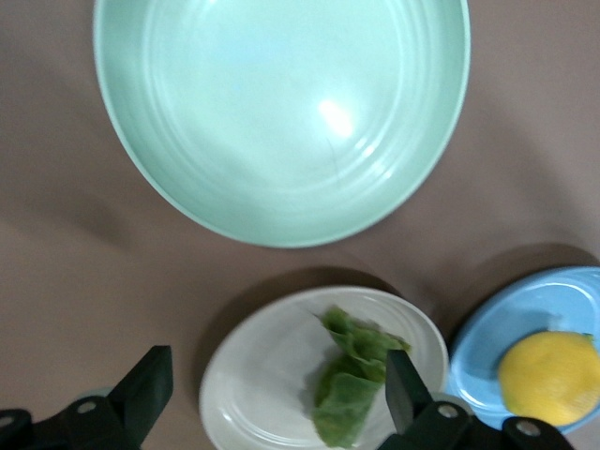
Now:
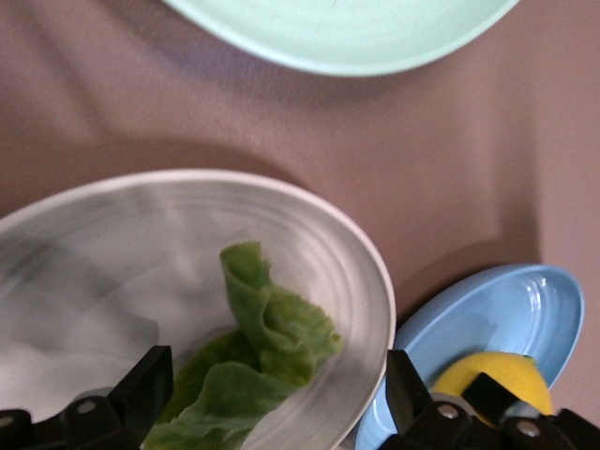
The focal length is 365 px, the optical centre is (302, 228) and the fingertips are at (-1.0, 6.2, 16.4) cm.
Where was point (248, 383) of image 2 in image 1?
[354, 383]
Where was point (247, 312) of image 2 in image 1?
[345, 345]
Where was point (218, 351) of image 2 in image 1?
[337, 366]
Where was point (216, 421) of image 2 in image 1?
[345, 404]
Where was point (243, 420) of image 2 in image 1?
[359, 403]
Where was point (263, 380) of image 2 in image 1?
[361, 381]
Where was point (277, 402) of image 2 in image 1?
[374, 391]
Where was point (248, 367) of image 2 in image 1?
[351, 374]
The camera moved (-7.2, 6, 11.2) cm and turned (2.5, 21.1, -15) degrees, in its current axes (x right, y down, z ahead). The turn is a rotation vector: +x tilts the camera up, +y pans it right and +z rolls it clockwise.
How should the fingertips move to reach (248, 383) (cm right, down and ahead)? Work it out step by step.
Match in image 1: (354, 383)
Lens distortion: small
Without the rotation = (354, 383) rotated by (-2.5, -21.1, 15) degrees = (172, 399)
Shift in x = 172 − 248 = -76 px
Pixels from centre = 172 − 302 = -130 px
Depth = (focal length × move right − pixels from centre × move ahead) / shift = (365 × (-7.2) − (-130) × 11.2) / (-76) = (-2628 − (-1456)) / (-76) = -1172 / (-76) = 15.4 cm
Right of the camera = (x − centre x) × depth / focal length = (248 − 302) × 15.4 / 365 = -2.3 cm
Down from the camera = (y − centre y) × depth / focal length = (383 − 228) × 15.4 / 365 = 6.5 cm
Offset = (right, down, depth) − fingertips = (-2.3, 6.5, 15.4) − (-1.0, 6.2, 16.4) = (-1.3, 0.3, -1.0) cm
Would the fingertips close on that exact spot? yes
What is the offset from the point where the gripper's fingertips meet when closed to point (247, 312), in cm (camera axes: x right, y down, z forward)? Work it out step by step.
Match in image 1: (345, 345)
Lens distortion: small
Without the rotation = (345, 345) rotated by (-2.5, -21.1, 15) degrees = (173, 357)
Shift in x = 173 − 247 = -74 px
Pixels from centre = 173 − 302 = -129 px
Depth = (focal length × move right − pixels from centre × move ahead) / shift = (365 × (-7.2) − (-129) × 11.2) / (-74) = (-2628 − (-1444.8)) / (-74) = -1183.2 / (-74) = 16.0 cm
Right of the camera = (x − centre x) × depth / focal length = (247 − 302) × 16.0 / 365 = -2.4 cm
Down from the camera = (y − centre y) × depth / focal length = (312 − 228) × 16.0 / 365 = 3.7 cm
Offset = (right, down, depth) − fingertips = (-2.4, 3.7, 16.0) − (-1.0, 6.2, 16.4) = (-1.4, -2.5, -0.4) cm
Would the fingertips close on that exact spot? no
